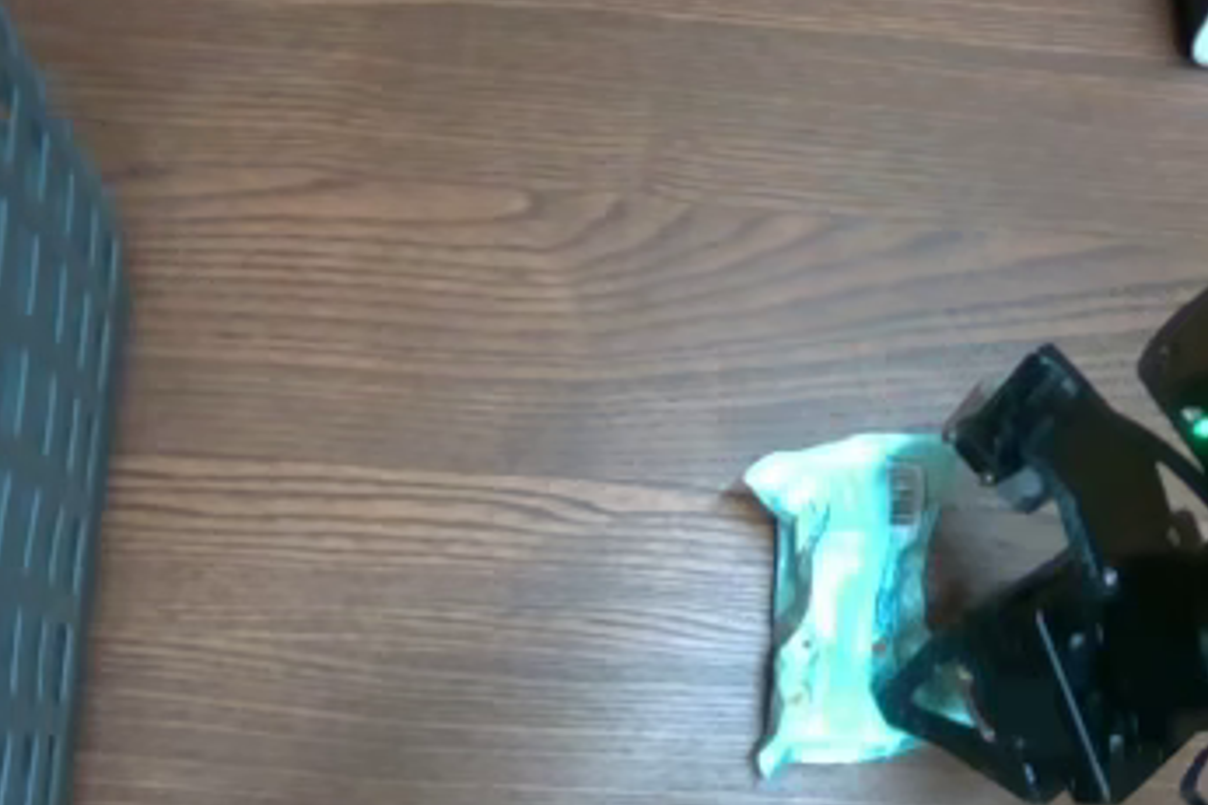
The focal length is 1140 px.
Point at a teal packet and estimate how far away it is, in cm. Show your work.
Position in the image: (852, 491)
Edges: (854, 439), (866, 761)
Apparent size = √((866 - 854)² + (761 - 439)²) = 322 px
True size ≈ 12.3 cm
Distance from the camera = focal length × true size / apparent size = 1140 × 12.3 / 322 = 43.5 cm
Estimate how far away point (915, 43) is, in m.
0.51
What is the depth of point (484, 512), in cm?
44.5
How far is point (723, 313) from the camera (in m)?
0.47
